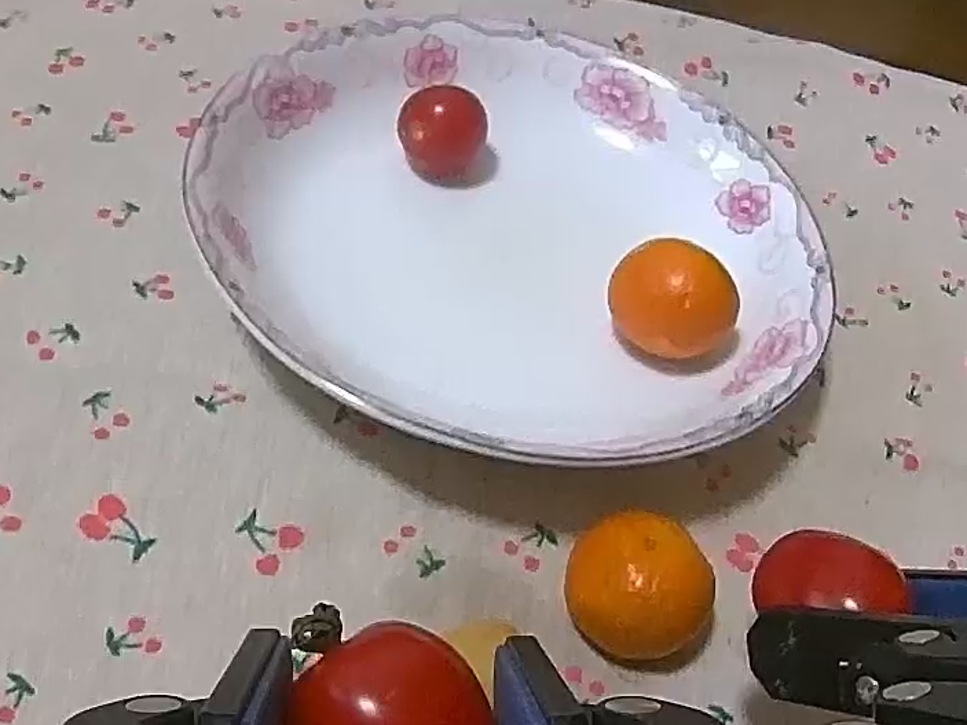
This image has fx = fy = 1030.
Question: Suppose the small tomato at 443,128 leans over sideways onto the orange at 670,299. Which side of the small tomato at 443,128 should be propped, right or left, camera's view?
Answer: Right.

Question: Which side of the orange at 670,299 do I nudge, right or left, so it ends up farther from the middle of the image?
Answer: Left.

